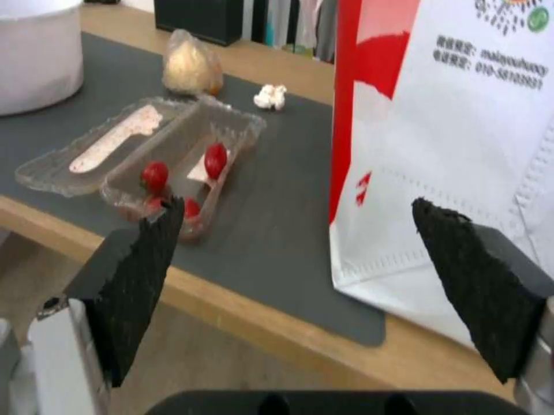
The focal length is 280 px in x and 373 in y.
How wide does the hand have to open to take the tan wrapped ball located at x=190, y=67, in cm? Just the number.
9.4
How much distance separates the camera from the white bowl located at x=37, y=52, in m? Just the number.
0.341
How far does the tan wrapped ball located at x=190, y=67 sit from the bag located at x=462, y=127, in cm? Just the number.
40.3
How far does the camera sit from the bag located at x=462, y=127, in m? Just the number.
0.172
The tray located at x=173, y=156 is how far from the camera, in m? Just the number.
0.335
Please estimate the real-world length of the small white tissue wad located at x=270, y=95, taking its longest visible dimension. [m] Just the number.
0.054
